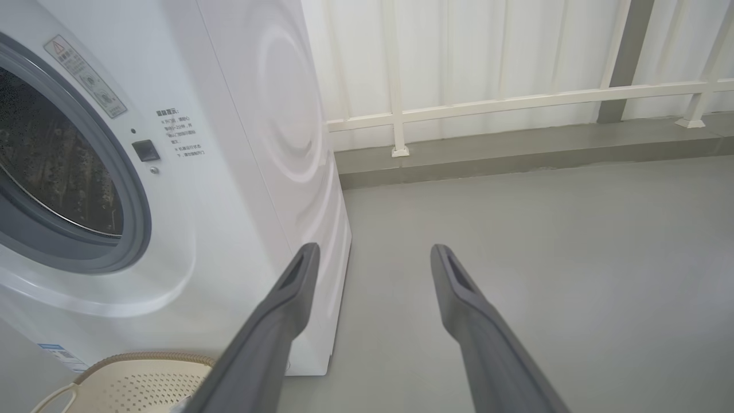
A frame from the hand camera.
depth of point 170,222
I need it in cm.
Approximately 35.5 centimeters
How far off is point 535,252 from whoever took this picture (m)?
Approximately 0.733 meters
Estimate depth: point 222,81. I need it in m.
Approximately 0.281 meters
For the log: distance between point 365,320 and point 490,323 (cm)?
Approximately 59.7 centimeters
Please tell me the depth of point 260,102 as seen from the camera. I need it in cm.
Approximately 35.5 centimeters
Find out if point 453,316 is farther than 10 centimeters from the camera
No
